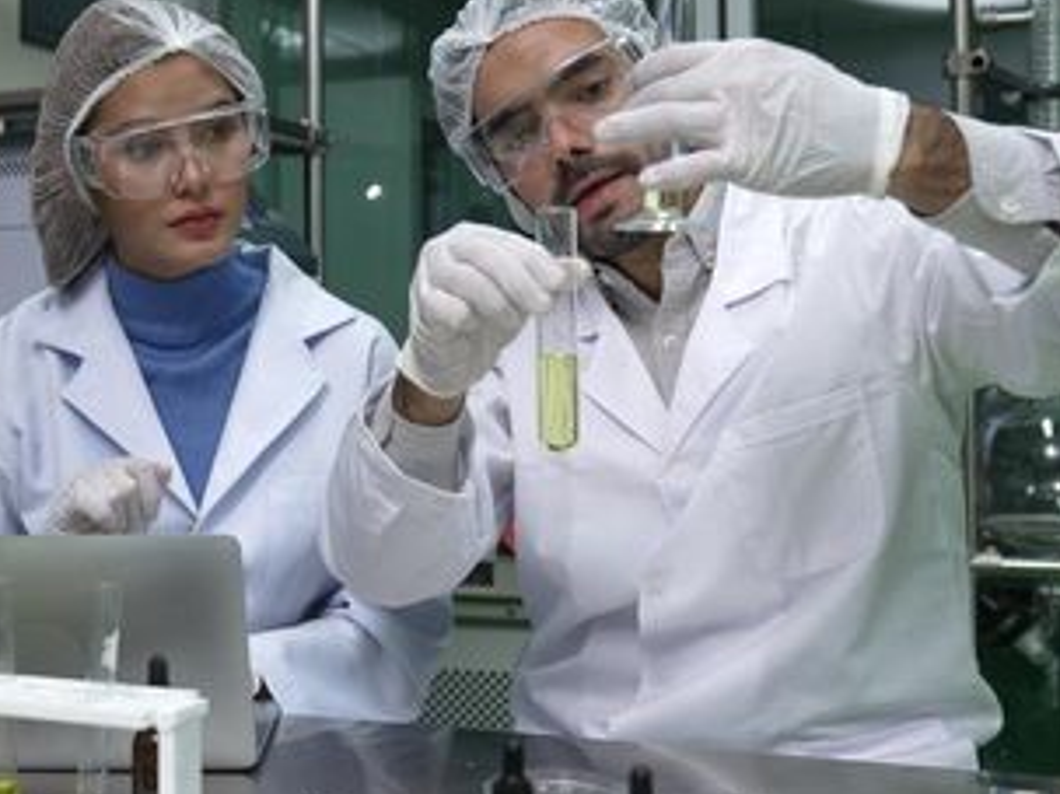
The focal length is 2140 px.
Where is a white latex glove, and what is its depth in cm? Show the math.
Location: (760, 120)
Edges: (603, 120), (900, 138)
Apparent size = √((900 - 603)² + (138 - 120)²) = 298 px
Real size ≈ 21.0 cm
Distance = focal length × real size / apparent size = 2140 × 21.0 / 298 = 150.8 cm
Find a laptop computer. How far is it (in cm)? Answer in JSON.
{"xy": [61, 617], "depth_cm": 138.5}
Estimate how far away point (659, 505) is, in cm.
178.2
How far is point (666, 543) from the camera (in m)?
1.738
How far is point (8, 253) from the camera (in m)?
2.435
